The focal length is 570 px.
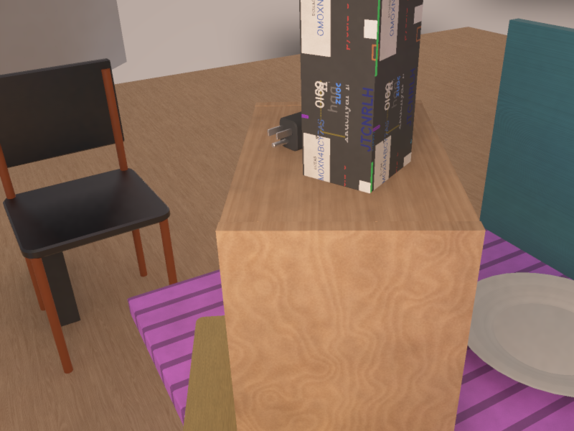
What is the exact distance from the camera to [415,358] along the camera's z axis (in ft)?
1.541

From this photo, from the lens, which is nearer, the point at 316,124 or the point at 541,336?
the point at 316,124

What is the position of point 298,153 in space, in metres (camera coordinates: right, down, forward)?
(0.011, -0.059, 0.544)

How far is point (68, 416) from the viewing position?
1.655 m

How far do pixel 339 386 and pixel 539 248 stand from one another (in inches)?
25.07

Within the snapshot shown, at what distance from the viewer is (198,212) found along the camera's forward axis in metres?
2.718

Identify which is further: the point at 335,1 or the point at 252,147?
the point at 252,147

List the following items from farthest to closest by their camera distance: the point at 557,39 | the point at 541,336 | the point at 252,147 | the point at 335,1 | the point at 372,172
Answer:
the point at 557,39 > the point at 541,336 > the point at 252,147 > the point at 372,172 > the point at 335,1

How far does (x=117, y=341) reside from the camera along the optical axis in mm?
1933

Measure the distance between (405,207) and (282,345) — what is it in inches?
5.91

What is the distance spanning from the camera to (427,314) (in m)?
0.447

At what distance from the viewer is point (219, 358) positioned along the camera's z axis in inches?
26.50

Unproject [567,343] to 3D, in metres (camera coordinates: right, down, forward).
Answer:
(0.329, 0.150, 0.671)

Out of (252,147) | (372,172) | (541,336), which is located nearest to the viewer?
(372,172)

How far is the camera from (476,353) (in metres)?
0.641

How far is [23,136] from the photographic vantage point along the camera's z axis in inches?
71.91

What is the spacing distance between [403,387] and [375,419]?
4.5 cm

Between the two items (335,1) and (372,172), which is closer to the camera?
(335,1)

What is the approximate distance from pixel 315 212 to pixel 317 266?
4.1cm

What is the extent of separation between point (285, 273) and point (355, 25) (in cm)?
18.9

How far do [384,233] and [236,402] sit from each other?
0.695 ft

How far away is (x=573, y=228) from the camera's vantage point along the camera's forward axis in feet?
2.995

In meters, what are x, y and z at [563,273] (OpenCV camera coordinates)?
(0.461, 0.096, 0.953)
